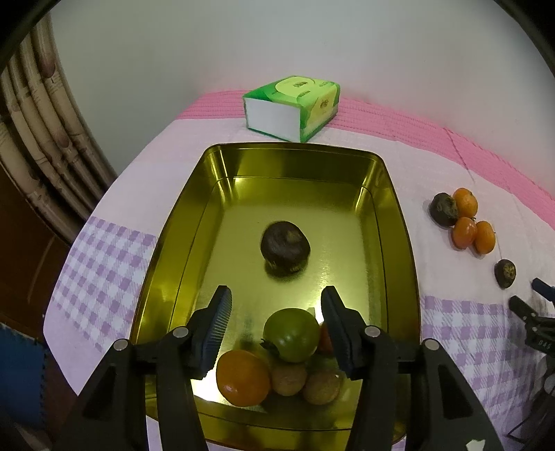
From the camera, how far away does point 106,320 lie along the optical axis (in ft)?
0.486

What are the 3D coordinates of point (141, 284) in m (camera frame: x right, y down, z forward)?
(-0.127, 0.046, 0.169)

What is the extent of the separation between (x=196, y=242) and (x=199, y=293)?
4.9 centimetres

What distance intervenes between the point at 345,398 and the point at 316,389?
0.034m

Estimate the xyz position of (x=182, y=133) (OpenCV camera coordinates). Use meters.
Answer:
(-0.160, -0.174, 0.310)

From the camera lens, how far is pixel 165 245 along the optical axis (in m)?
0.142

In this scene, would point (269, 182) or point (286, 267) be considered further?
point (269, 182)

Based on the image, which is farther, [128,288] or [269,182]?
[269,182]

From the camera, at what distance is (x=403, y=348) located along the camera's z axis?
0.068m

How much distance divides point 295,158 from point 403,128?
26.2 centimetres

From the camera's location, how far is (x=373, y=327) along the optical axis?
0.253ft

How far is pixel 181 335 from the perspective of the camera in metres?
0.074

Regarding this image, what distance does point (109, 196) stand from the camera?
239 mm

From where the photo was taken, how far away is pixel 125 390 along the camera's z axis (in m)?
0.042

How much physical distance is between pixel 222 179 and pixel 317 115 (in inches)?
6.27

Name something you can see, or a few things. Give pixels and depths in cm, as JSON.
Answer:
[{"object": "shiny gold metal tin", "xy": [398, 222], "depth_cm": 14.3}, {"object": "dark stalk", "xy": [269, 346], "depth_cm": 12.0}, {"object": "smooth orange mandarin", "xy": [242, 378], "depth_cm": 10.3}]

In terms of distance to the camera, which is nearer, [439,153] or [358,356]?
[358,356]

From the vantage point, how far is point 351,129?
0.965 ft
